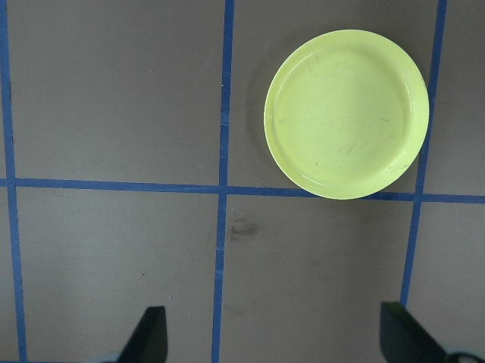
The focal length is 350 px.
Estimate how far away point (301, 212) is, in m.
0.423
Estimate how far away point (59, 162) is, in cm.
40.1
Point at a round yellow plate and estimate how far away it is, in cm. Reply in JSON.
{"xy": [347, 106], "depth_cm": 39.9}
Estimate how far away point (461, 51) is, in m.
0.396
